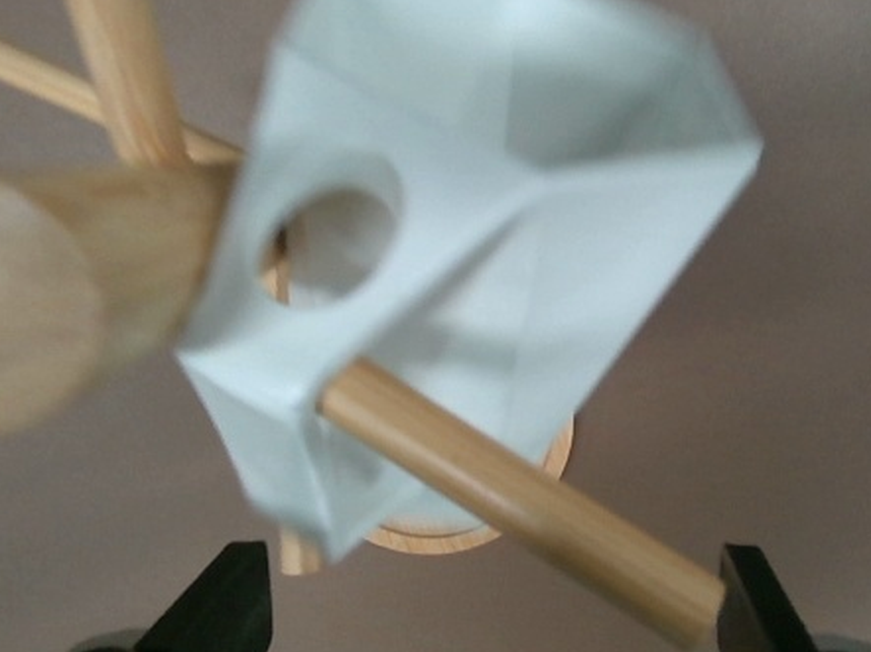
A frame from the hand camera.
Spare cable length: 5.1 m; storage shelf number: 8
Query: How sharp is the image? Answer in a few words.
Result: Rather soft and blurry in places.
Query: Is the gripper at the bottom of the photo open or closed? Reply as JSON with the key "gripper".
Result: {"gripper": "open"}
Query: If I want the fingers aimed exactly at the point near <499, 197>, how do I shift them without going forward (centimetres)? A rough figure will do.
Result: 0 centimeters to the right and 8 centimeters up should do it.
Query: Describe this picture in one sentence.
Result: A pale blue angular piece with a round hole is seen up close among several round wooden rods, above a plain brownish-grey surface, with dark gripper fingers at the bottom edge.
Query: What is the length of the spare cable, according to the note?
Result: The spare cable is 5.1 m long.
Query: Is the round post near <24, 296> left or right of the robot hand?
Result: Left, no doubt.
